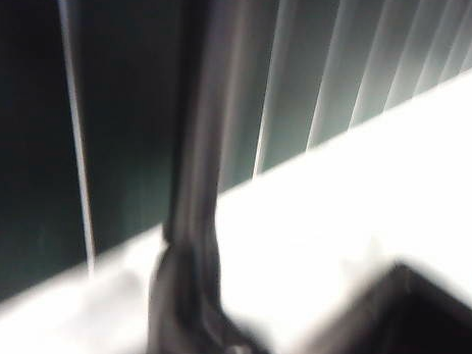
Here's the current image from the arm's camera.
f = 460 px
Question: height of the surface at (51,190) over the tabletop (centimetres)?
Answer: about 12.4 centimeters

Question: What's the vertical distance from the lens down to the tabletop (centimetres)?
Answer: about 30.7 centimeters

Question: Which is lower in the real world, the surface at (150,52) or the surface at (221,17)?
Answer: the surface at (150,52)

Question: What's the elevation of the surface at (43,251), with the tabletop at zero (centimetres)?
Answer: about 8.1 centimeters

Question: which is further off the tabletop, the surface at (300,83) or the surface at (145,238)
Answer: the surface at (300,83)

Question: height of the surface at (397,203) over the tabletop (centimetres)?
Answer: about 0.0 centimeters

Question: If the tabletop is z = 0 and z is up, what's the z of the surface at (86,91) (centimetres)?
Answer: about 17.8 centimeters

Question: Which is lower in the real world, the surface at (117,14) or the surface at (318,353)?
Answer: the surface at (318,353)

